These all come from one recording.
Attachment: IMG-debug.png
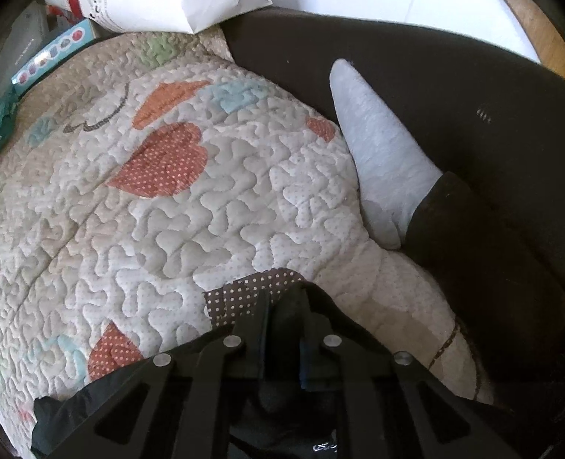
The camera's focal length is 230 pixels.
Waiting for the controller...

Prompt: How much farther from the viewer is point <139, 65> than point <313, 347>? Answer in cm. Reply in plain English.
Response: Point <139, 65> is farther by 18.5 cm.

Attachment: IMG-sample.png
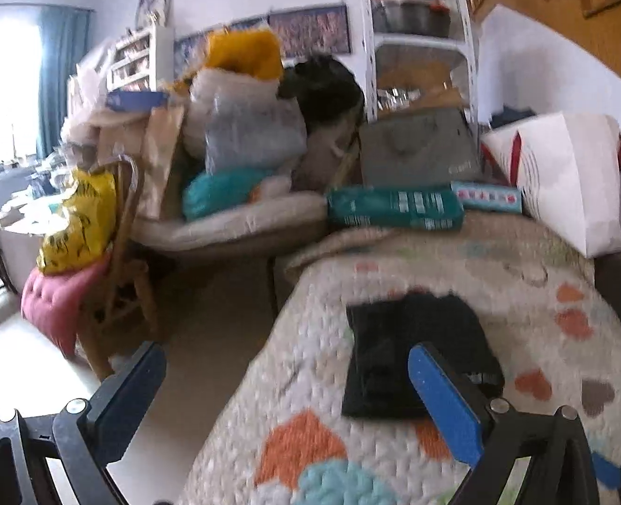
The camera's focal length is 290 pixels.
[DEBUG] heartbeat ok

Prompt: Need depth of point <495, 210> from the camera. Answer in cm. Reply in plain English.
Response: I'd say 65.4 cm.

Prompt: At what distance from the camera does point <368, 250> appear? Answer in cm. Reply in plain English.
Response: 65.0 cm.

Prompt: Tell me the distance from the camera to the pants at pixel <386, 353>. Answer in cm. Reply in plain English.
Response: I'd say 29.2 cm.

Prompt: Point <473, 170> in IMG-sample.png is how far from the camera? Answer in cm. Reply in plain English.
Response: I'd say 70.3 cm.

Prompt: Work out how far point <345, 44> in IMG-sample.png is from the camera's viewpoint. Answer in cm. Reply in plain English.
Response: That's 193.0 cm.

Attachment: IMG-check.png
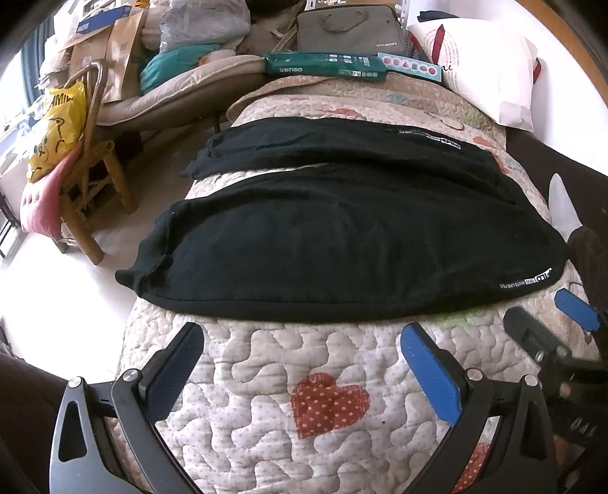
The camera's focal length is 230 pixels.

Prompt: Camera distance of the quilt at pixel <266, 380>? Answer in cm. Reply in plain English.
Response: Approximately 12.3 cm.

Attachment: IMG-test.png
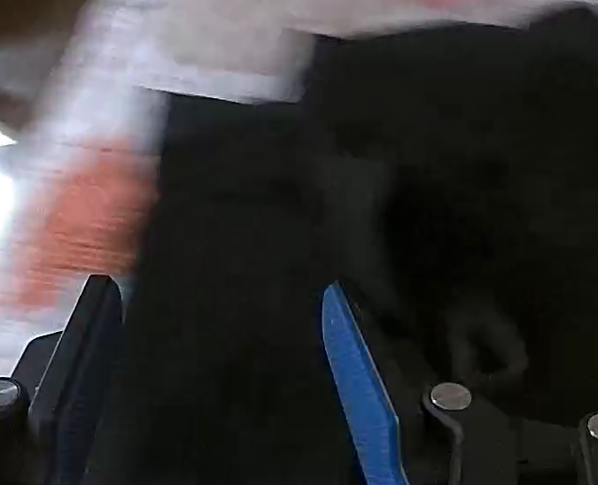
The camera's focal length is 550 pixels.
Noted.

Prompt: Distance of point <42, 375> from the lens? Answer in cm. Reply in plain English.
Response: It's 8.5 cm away.

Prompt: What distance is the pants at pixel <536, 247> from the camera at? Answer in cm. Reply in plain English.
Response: Somewhere near 15.1 cm.

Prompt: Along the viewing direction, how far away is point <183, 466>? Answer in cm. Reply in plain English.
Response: Depth: 15.2 cm.

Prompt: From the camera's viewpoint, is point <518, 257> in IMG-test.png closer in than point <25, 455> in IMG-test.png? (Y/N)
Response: N

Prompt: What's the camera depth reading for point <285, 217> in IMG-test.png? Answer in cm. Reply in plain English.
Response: Its depth is about 17.0 cm.

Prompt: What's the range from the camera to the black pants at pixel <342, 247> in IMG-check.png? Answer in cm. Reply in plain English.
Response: The black pants at pixel <342, 247> in IMG-check.png sits about 18.2 cm away.

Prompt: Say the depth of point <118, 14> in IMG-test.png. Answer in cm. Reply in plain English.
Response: Maybe 26.6 cm.

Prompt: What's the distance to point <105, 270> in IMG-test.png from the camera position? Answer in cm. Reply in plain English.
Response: I'd say 20.9 cm.

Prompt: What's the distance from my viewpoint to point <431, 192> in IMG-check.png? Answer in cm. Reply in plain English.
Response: 23.6 cm or so.

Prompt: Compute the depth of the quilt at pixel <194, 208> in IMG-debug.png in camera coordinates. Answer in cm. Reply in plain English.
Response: 17.1 cm from the camera.

